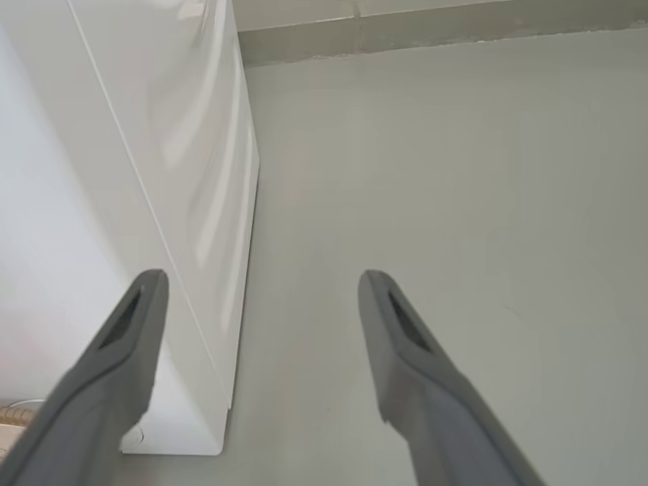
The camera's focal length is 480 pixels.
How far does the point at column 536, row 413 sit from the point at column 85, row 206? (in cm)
about 41.8 cm

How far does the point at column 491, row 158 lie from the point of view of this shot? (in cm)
about 69.4 cm

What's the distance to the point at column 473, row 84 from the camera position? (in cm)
about 81.6 cm

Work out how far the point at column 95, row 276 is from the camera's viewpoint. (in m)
about 0.228 m

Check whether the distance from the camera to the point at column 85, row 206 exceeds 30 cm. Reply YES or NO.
NO

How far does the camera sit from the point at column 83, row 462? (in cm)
about 6.1 cm

